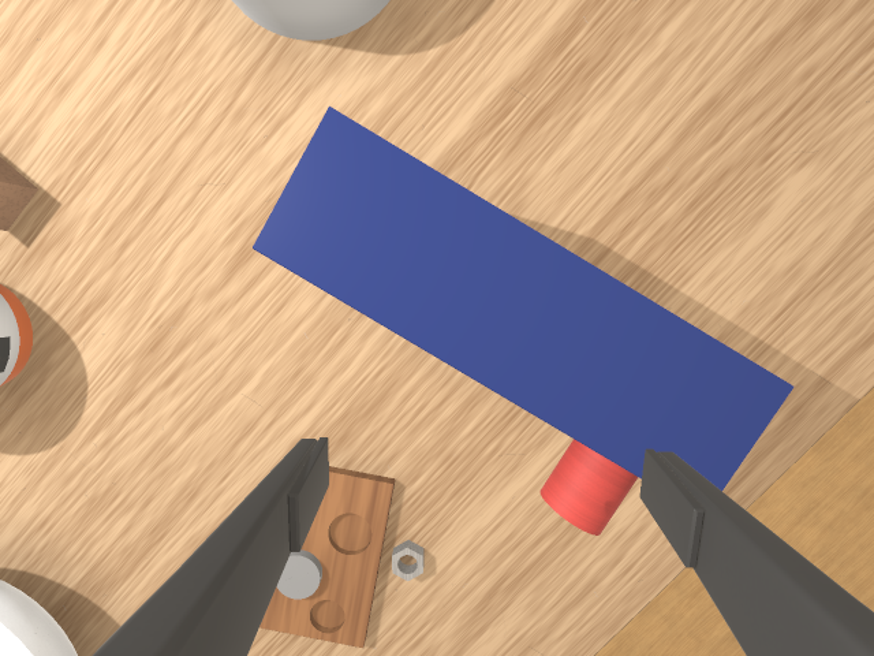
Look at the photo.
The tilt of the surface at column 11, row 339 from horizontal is 81°.
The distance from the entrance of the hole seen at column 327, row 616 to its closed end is 0.5 cm.
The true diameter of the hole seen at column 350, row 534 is 2.7 cm.
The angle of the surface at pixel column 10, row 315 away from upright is 10°.
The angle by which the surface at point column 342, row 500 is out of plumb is 90°.
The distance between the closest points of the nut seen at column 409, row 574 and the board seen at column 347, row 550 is 0.7 cm.
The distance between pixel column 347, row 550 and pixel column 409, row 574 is 4.2 cm.
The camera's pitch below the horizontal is 84°.
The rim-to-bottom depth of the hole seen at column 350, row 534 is 0.5 cm.
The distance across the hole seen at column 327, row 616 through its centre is 2.3 cm.
